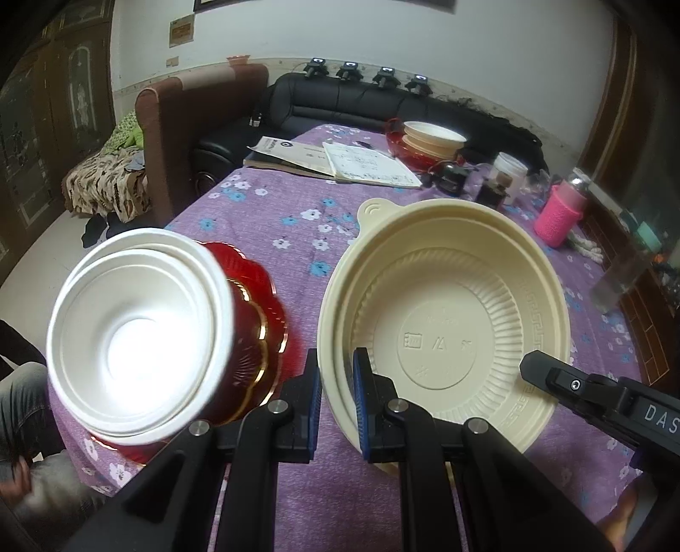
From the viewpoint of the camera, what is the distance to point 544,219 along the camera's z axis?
0.422m

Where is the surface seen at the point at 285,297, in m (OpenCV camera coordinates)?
(-0.051, 0.011, 0.253)

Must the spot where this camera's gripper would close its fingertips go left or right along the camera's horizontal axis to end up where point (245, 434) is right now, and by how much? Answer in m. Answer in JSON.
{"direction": "left", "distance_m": 0.026}

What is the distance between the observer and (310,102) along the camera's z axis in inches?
50.28

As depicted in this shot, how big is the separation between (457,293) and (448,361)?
4.3cm

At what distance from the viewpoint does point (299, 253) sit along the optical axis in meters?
0.298

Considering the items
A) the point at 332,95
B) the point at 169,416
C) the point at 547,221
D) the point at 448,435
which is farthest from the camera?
the point at 332,95

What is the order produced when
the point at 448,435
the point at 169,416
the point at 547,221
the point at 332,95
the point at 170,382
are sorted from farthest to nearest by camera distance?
the point at 332,95 → the point at 547,221 → the point at 170,382 → the point at 169,416 → the point at 448,435

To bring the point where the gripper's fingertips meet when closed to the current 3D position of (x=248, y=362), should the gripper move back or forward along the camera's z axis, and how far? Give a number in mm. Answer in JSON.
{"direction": "forward", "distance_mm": 45}

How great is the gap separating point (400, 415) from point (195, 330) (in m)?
0.130

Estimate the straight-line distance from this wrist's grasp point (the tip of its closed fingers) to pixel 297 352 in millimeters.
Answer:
94

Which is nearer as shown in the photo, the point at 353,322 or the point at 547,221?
the point at 353,322

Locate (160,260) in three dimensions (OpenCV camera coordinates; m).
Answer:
(-0.122, -0.018, 0.151)

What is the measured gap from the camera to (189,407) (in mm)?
112

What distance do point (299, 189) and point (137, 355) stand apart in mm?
334

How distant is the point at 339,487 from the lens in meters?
0.146

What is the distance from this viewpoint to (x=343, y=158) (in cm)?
48.5

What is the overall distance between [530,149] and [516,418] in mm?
1764

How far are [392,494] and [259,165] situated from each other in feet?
1.596

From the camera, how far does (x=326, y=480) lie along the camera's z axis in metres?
0.149

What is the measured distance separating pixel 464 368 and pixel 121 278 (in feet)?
0.806

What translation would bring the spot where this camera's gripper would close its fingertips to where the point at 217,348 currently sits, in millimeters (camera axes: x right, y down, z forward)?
(-67, 0, 2)

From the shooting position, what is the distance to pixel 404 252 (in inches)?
5.52

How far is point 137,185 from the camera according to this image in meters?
1.063

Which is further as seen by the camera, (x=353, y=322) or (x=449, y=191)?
(x=449, y=191)

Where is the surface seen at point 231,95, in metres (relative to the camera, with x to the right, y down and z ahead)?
(-0.624, -1.124, 1.139)

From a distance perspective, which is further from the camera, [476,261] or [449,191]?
[449,191]
